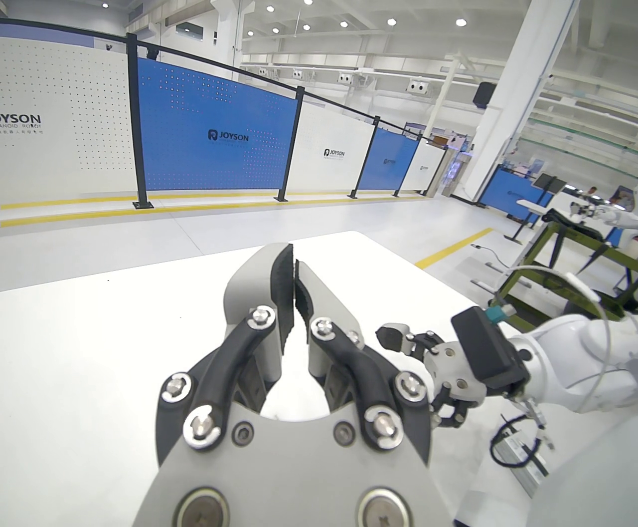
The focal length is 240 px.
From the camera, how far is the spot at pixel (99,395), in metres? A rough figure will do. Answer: 0.3 metres
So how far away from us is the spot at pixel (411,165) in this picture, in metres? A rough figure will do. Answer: 4.3 metres
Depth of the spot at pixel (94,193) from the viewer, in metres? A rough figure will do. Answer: 1.7 metres
